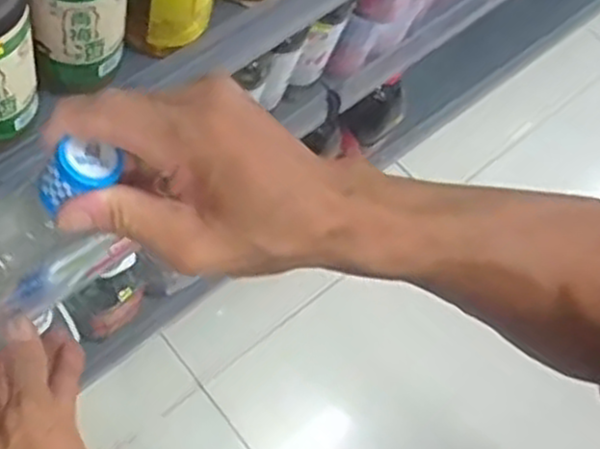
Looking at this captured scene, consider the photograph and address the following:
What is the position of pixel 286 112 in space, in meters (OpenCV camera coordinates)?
(-0.023, -0.147, 1.022)

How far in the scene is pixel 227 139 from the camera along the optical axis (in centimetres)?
29.1

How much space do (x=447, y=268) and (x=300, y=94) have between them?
687mm

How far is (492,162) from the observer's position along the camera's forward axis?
233.4cm

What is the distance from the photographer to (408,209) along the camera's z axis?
13.70 inches

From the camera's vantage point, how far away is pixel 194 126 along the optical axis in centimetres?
28.5

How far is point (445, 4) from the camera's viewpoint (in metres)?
1.112

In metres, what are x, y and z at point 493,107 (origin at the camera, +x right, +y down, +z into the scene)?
(0.471, -0.313, 2.182)

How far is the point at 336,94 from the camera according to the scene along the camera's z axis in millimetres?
1044

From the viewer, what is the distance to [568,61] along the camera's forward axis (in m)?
2.008

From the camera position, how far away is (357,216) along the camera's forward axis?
329mm

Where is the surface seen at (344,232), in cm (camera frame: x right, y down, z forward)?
(1.5, 0.2, 32.6)

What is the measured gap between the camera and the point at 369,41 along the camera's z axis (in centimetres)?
99.8

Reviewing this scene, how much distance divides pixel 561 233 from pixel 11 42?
30.9 centimetres
